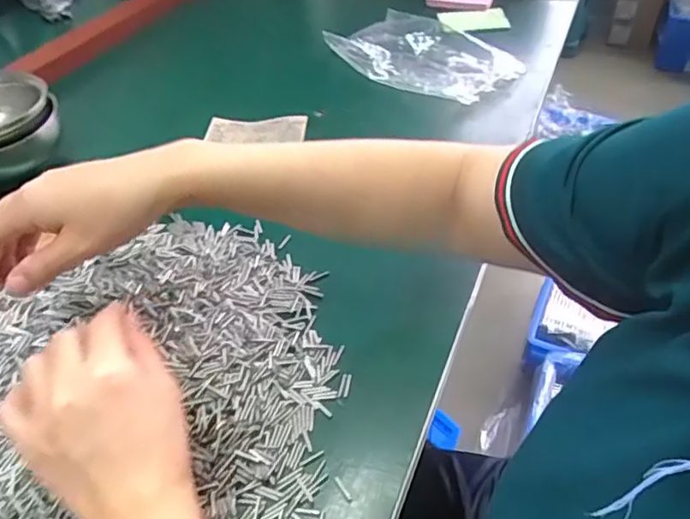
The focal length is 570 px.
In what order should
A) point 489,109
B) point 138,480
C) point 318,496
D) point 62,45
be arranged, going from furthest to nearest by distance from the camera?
point 62,45
point 489,109
point 318,496
point 138,480

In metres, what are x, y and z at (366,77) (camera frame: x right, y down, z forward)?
(0.028, -0.229, 0.711)

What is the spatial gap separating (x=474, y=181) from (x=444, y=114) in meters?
0.32

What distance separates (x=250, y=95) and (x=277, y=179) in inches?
28.60

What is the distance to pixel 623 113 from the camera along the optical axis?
2367 millimetres

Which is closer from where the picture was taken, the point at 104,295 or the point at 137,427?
the point at 137,427

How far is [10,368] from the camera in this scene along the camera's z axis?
43.4 cm

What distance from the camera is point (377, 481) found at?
1.191 feet

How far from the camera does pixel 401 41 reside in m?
0.75

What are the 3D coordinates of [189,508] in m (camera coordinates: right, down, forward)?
(-0.076, 0.123, 0.296)

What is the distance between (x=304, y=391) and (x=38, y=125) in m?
0.39

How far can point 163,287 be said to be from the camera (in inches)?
18.50

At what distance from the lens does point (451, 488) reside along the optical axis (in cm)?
50.8

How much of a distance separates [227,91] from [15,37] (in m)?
0.34

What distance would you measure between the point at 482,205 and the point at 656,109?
2.39 m

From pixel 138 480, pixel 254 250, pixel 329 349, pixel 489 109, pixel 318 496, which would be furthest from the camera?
pixel 489 109

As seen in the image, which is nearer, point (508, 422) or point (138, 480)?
point (138, 480)

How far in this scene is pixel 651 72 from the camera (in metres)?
2.36

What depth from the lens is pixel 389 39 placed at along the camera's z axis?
2.536ft

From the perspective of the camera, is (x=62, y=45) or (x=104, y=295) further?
(x=62, y=45)

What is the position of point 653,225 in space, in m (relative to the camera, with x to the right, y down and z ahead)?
(0.131, -0.014, 0.234)

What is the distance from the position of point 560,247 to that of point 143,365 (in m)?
0.23

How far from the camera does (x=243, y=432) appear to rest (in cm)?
38.4
